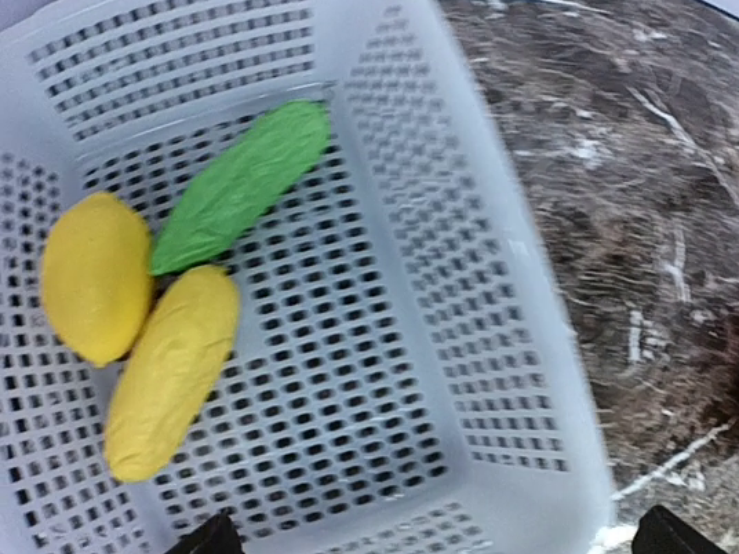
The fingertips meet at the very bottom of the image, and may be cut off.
Tell me the sideways distance I'd have to cover to line up with the orange-green fruit at (97, 281). Roughly is fine.

Left: 7 inches

How far sideways, vertically and forward or back is the green vegetable at (228, 196) from the tool tip? Roughly is fine.

Left: 4 inches, up: 2 inches, forward: 7 inches

